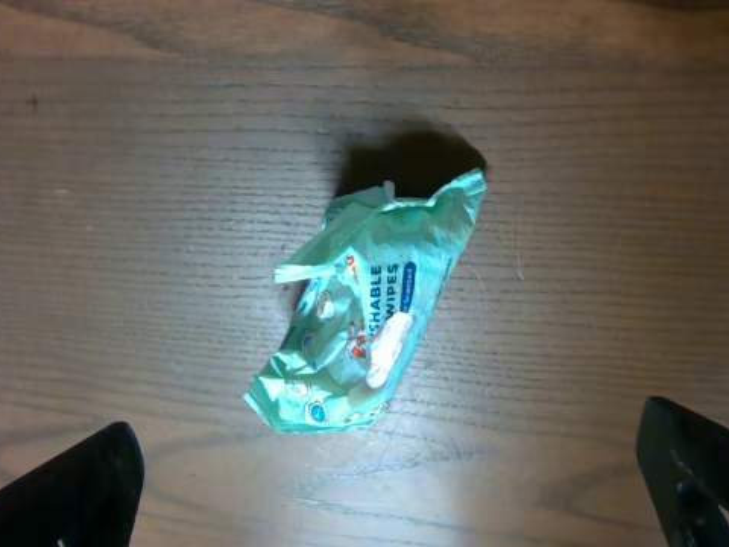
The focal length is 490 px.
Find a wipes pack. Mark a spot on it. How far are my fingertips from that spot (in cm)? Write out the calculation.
Where the fingertips would meet: at (372, 452), depth ≈ 9.5 cm
Wipes pack: at (371, 310), depth ≈ 16.0 cm
Ahead = object depth − fingertip depth = 16.0 − 9.5 = 6.5 cm
Right of the fingertips ≈ 0.0 cm
Down from the fingertips ≈ -2.2 cm
Total distance = √(ahead² + right² + down²) = √(6.5² + 0.0² + (-2.2)²) = 6.9 cm
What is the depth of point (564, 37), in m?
0.16
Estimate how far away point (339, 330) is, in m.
0.19
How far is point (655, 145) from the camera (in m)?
0.17
